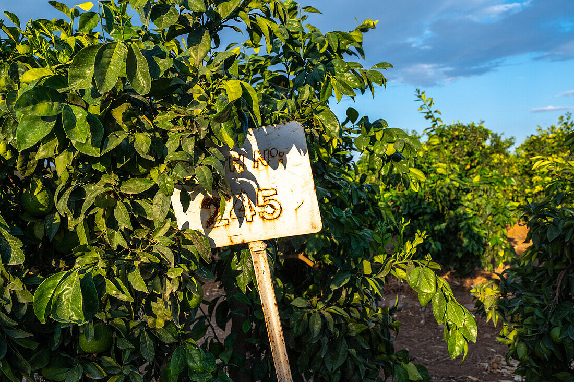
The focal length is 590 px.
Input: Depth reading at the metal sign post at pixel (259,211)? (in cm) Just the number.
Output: 112.6
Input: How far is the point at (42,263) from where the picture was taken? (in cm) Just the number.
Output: 123.0
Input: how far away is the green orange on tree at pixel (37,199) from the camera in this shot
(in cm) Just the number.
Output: 111.3
